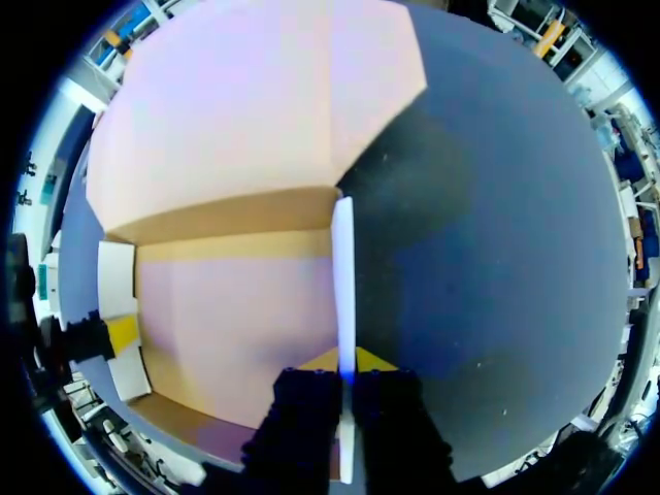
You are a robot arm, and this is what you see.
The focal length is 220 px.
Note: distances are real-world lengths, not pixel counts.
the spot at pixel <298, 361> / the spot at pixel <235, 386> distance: 5cm
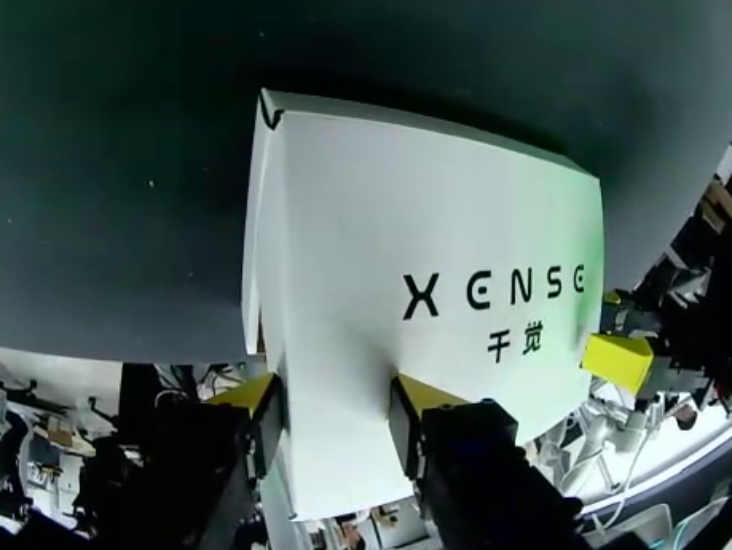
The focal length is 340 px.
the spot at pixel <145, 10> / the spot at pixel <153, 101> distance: 4cm
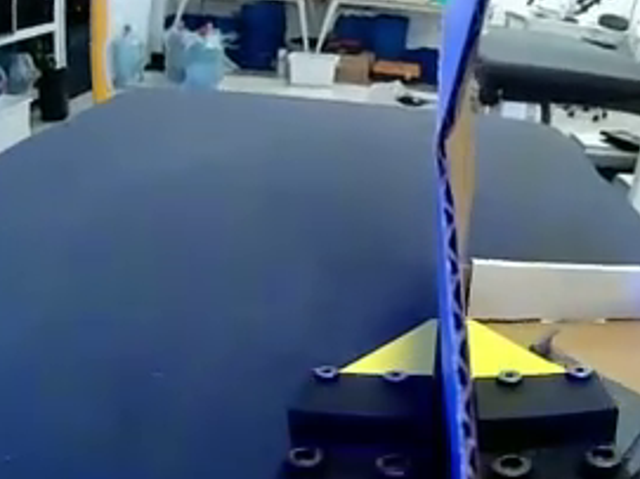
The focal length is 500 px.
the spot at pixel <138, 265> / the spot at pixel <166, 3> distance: 462cm
